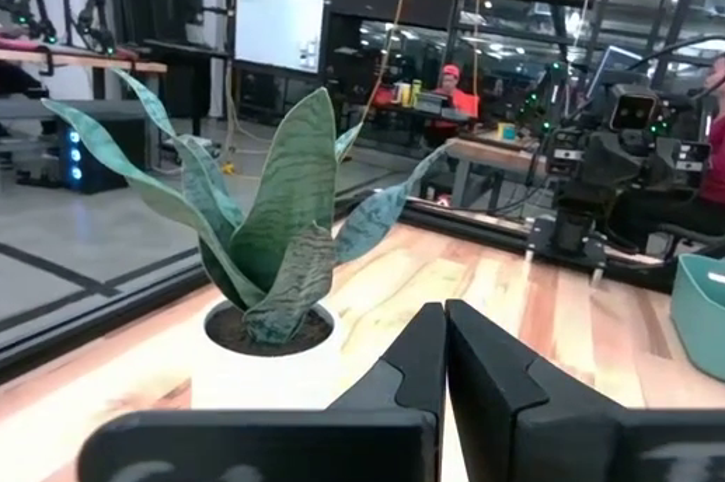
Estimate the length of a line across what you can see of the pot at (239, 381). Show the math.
Physical size ≈ 9.2 cm
Edge pixels: (193, 354), (340, 357)
Size in pixels = sqrt((340 - 193)^2 + (357 - 354)^2) = 147 px
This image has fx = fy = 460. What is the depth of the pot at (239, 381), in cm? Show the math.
Depth = focal length * physical size / size in pixels = 460 * 9.2 / 147 = 28.8 cm
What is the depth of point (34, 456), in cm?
26.3
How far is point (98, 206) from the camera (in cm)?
272.7
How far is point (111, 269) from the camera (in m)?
2.06
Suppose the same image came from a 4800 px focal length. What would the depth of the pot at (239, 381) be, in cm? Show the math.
Depth = focal length * physical size / size in pixels = 4800 * 9.2 / 147 = 300.4 cm
